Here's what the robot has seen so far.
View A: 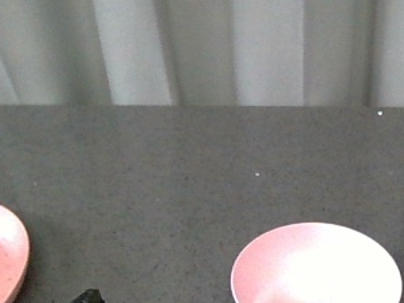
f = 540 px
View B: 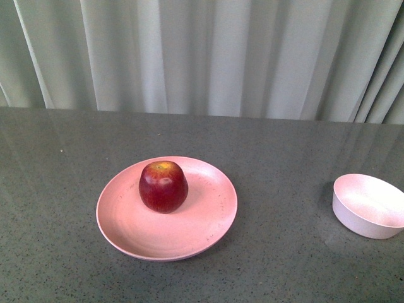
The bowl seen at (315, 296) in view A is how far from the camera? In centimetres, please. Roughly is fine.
It's about 41 cm away.
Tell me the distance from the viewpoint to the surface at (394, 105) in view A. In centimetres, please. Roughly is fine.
Roughly 69 cm from the viewpoint.
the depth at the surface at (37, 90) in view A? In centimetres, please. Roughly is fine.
It's roughly 76 cm from the lens.
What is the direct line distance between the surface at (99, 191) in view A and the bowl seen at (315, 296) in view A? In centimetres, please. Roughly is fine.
I get 26 cm.
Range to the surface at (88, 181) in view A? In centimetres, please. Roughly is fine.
59 cm from the camera.
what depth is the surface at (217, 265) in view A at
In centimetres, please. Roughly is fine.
It's 45 cm away.
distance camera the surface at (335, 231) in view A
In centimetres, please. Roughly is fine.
It's 41 cm away.
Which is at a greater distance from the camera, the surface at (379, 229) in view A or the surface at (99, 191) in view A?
It would be the surface at (99, 191) in view A.
